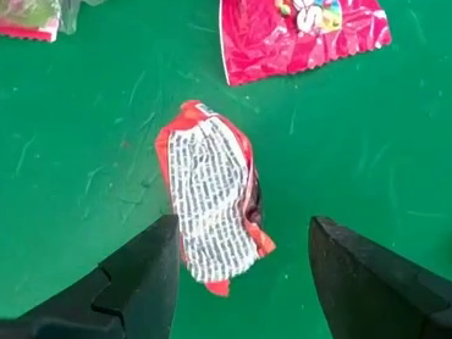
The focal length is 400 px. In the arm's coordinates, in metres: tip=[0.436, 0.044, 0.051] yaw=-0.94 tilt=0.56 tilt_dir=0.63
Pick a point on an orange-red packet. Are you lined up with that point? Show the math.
Orange-red packet: pixel (209, 195)
Going straight down, the gripper lands at: (247, 243)
Error right in the picture: about -0.013 m
Error up in the picture: about 0.017 m
Picture right, in the arm's axes = (cos(yaw), sin(yaw)) = (cos(-0.94), sin(-0.94)) = (0.590, -0.808)
Picture up, in the arm's axes = (-sin(yaw), cos(yaw)) = (0.808, 0.590)
Move = error right * picture right + error up * picture up = -0.013 * (0.590, -0.808) + 0.017 * (0.808, 0.590) = (0.006, 0.021) m
New position = tip + move = (0.436, 0.044) + (0.006, 0.021) = (0.442, 0.065) m
Length of the move = sqrt(0.006^2 + 0.021^2) = 0.022 m
Lined up (within 0.02 m)? 0.022 >= 0.02, so no
